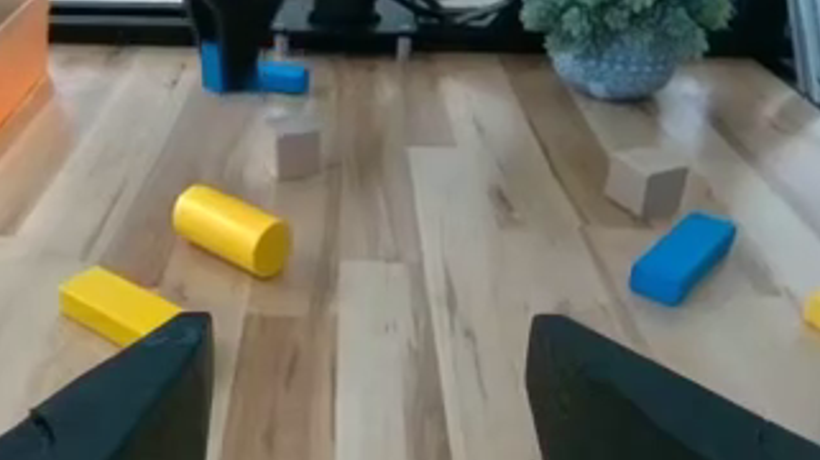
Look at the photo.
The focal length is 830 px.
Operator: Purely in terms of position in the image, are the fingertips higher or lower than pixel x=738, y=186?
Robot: lower
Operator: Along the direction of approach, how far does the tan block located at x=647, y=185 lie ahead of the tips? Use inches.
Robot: approximately 13.7 inches
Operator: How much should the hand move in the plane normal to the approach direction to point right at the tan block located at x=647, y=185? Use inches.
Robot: right by 7.1 inches, down by 3.5 inches
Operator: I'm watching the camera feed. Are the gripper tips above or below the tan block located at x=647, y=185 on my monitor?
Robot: below
